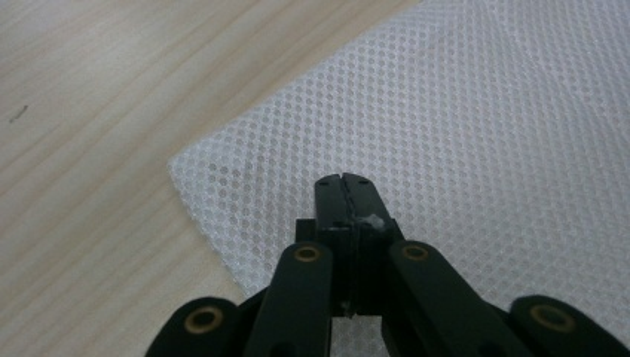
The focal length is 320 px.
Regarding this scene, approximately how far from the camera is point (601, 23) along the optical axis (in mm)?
158

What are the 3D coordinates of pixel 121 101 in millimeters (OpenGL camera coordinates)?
(-85, 34, -140)

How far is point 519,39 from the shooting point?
159mm

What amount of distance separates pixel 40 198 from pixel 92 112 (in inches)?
1.60

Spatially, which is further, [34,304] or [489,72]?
[489,72]

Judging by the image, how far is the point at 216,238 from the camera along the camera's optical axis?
0.404 ft

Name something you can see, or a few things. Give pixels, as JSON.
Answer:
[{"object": "mesh", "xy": [482, 112]}]

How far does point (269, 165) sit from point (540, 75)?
0.441 feet

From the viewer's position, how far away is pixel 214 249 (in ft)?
0.398

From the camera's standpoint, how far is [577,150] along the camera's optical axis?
0.453 feet

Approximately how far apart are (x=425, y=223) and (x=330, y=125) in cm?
5.7

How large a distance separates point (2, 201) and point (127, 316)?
7.0 cm

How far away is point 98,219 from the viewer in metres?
0.123

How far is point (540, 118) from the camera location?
0.144m

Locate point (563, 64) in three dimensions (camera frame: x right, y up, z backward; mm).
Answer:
(118, 54, -152)

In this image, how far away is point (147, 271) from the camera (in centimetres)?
11.6
